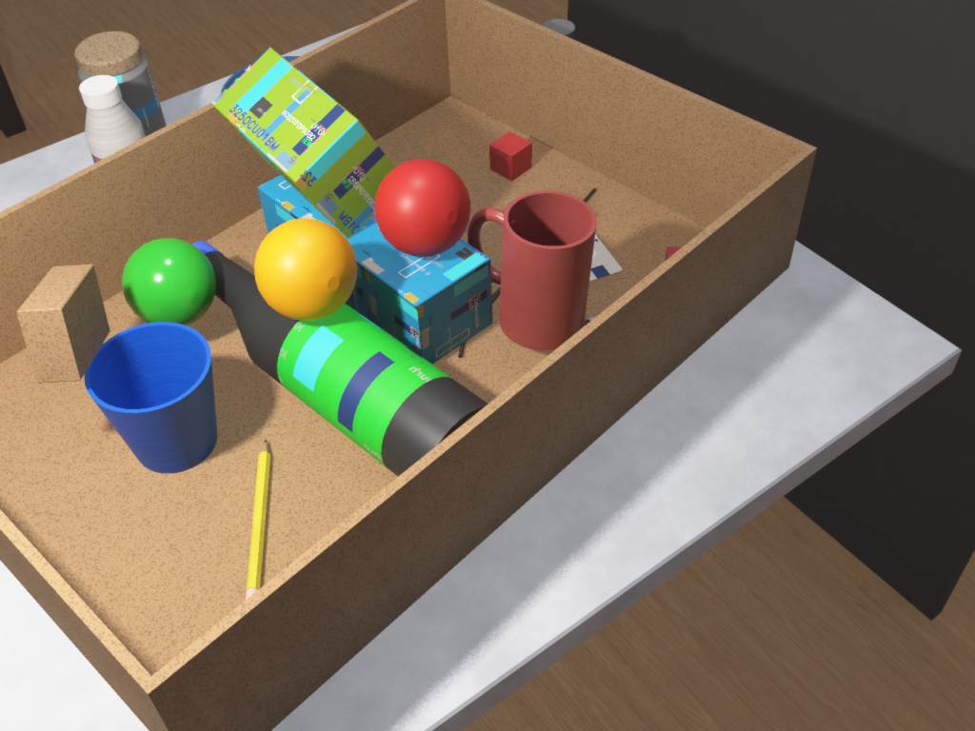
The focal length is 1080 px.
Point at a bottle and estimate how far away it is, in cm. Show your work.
Location: (348, 372)
Opposite edges: (292, 392), (351, 308)
Span in pixels = sqrt((351 - 292)^2 + (392 - 308)^2) = 103 px
Real span: about 7.3 cm
Distance from the camera = focal length * real span / span in pixels = 1080 * 7.3 / 103 = 76.5 cm
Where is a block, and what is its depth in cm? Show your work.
Location: (510, 156)
Opposite edges: (489, 145), (532, 167)
Span in pixels = sqrt((532 - 489)^2 + (167 - 145)^2) = 48 px
Real span: about 4.5 cm
Distance from the camera = focal length * real span / span in pixels = 1080 * 4.5 / 48 = 101.2 cm
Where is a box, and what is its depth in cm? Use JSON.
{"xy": [64, 323], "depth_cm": 67.7}
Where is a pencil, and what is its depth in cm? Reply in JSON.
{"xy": [258, 522], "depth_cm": 72.3}
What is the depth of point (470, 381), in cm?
81.7
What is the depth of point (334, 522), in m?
0.731
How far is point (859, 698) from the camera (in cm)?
129.9
